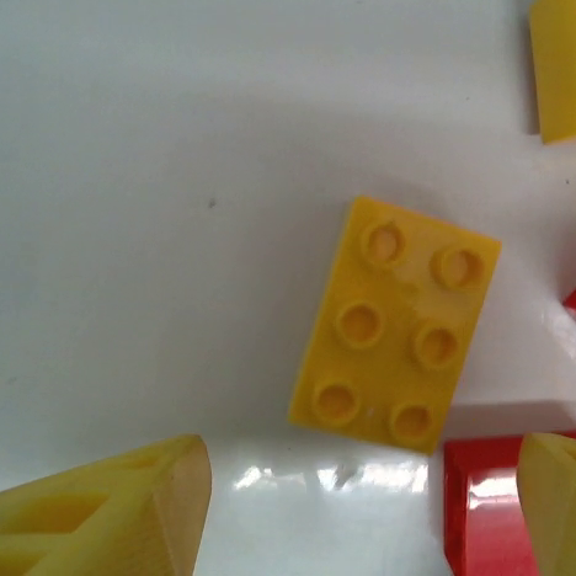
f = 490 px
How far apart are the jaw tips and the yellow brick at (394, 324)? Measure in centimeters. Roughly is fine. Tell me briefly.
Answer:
The separation between the fingertips and the yellow brick at (394, 324) measures 3cm.
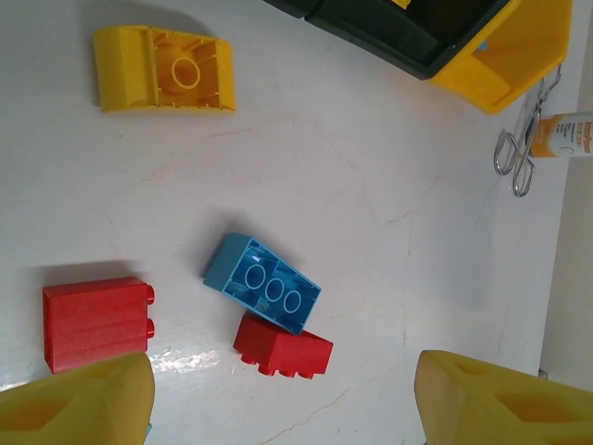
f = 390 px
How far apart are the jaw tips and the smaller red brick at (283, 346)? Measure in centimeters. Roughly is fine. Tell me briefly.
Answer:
The separation between the fingertips and the smaller red brick at (283, 346) measures 12cm.
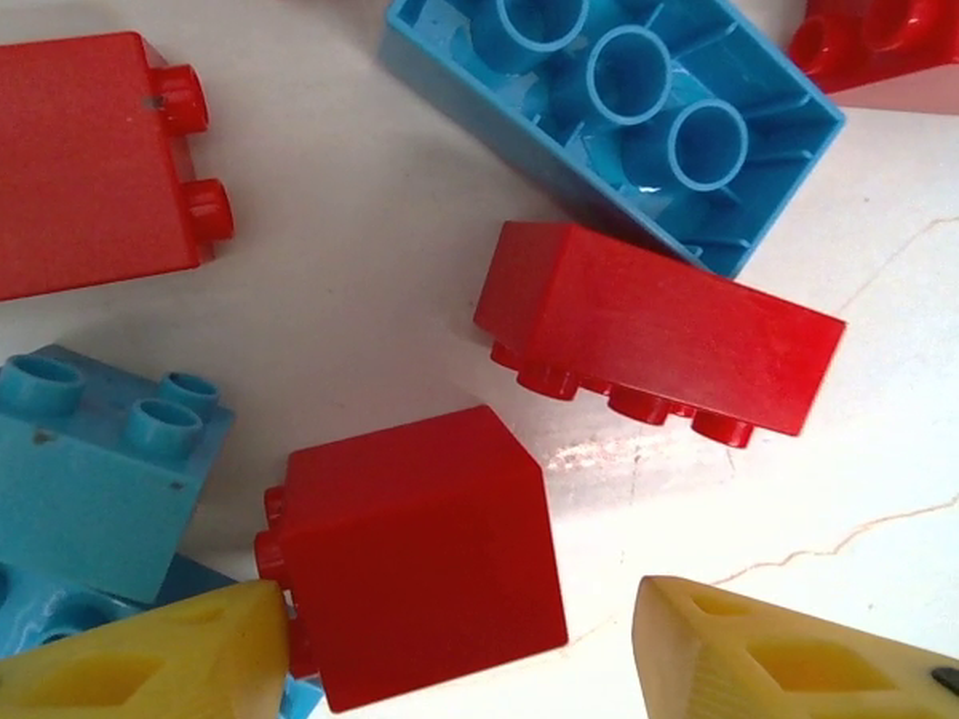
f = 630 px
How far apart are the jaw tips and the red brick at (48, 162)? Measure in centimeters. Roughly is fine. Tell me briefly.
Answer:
The separation between the fingertips and the red brick at (48, 162) measures 8cm.
